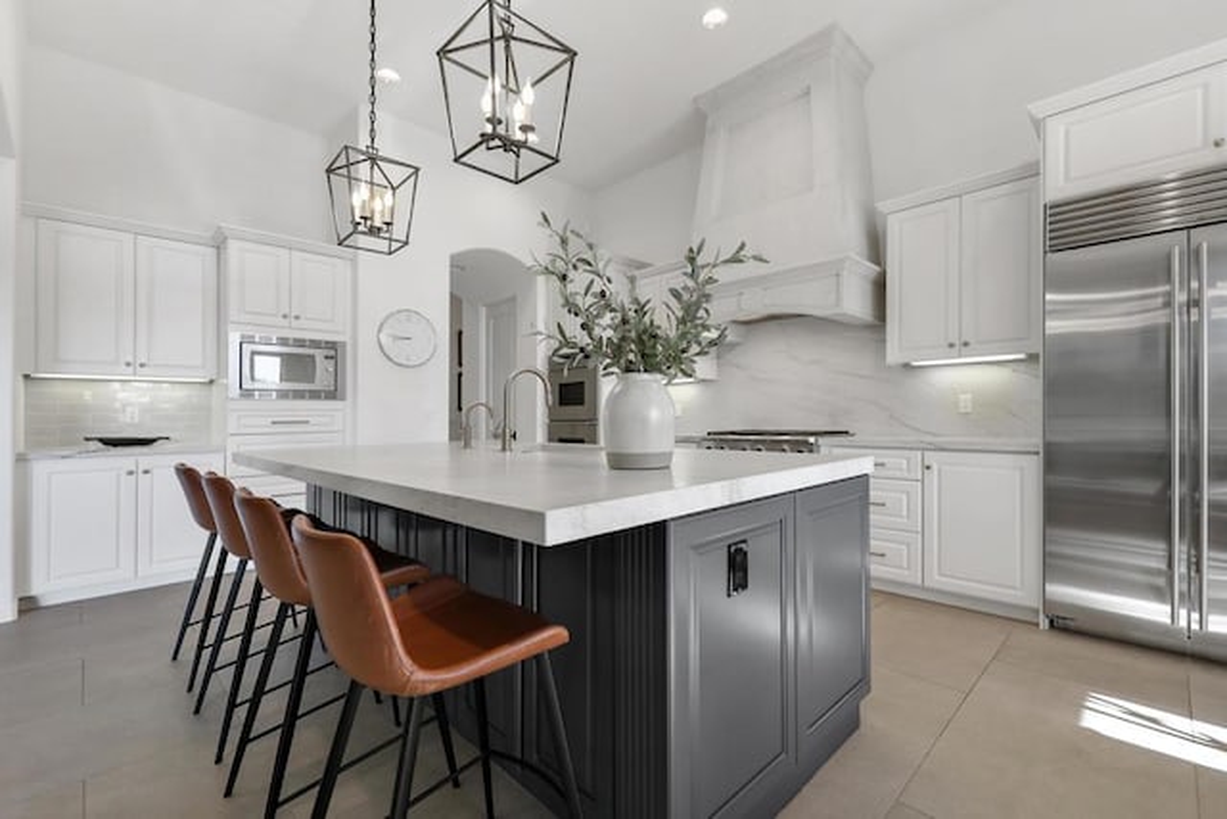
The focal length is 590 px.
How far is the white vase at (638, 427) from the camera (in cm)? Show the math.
Edge pixels: (638, 372), (638, 469)
True size ≈ 26.4 cm
Apparent size = 469 - 372 = 97 px
Distance from the camera = focal length * true size / apparent size = 590 * 26.4 / 97 = 160.6 cm
